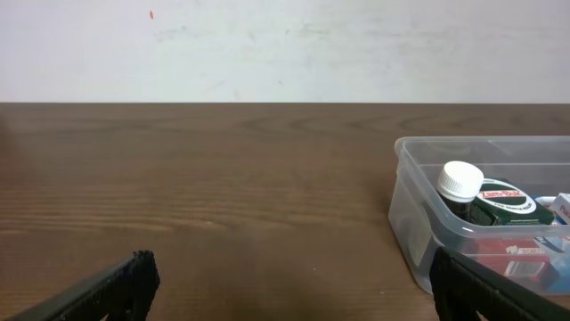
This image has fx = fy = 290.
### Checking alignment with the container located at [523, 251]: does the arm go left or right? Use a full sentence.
For alignment with the container, the direction of travel is right.

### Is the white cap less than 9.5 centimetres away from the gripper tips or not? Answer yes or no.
no

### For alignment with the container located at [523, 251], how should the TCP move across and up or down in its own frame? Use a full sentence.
Aligning the claw with the container located at [523, 251] in the gripper's frame takes 18.2 centimetres to the right and 8.7 centimetres down.

